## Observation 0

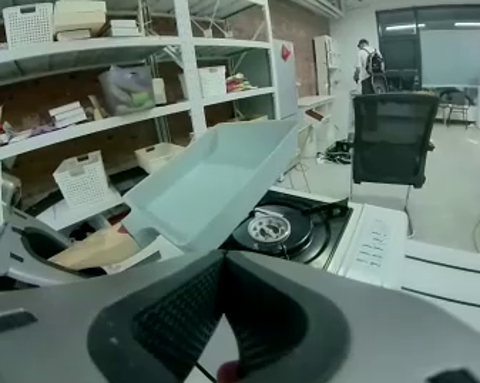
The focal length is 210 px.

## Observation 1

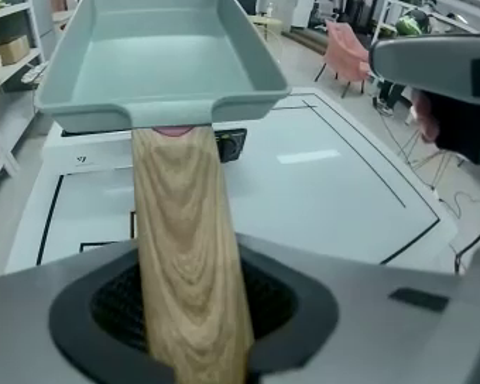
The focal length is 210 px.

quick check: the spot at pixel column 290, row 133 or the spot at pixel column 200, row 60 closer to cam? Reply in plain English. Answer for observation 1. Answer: Of the spot at pixel column 290, row 133 and the spot at pixel column 200, row 60, the lower depth value goes to the spot at pixel column 200, row 60.
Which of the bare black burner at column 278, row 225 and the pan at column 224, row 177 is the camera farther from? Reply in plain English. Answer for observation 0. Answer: Checking the bare black burner at column 278, row 225 against the pan at column 224, row 177, the farther from the camera turns out to be the bare black burner.
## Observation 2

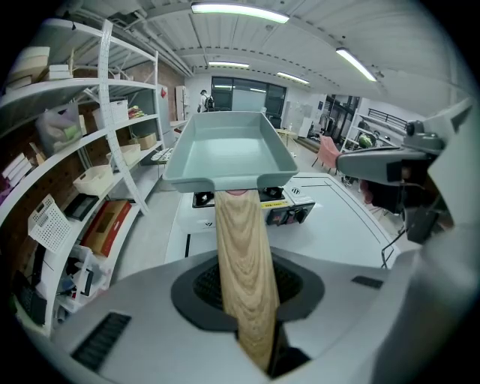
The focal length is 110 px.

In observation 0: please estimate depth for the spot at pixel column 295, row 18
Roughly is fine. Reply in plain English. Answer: The camera depth at the spot at pixel column 295, row 18 is 305 centimeters.
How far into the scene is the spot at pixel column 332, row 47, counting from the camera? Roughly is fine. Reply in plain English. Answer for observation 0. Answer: Measured from the camera, the spot at pixel column 332, row 47 is 358 centimeters away.
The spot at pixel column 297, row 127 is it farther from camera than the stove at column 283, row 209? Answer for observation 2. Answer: Yep
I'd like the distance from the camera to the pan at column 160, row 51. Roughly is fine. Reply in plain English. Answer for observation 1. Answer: The pan at column 160, row 51 lies at roughly 14 centimeters from the camera.
